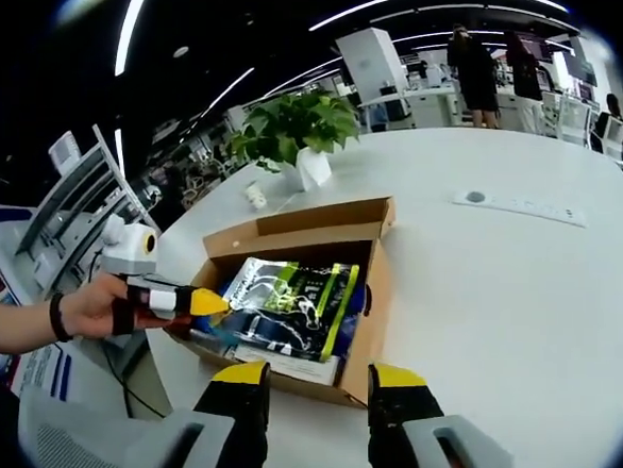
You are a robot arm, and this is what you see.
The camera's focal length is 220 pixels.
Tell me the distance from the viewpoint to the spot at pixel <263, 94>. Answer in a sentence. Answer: The depth is 17.4 feet.
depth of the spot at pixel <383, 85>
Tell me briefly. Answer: About 13.9 feet.
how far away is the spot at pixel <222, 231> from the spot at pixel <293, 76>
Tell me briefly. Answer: Roughly 20.9 feet in a straight line.
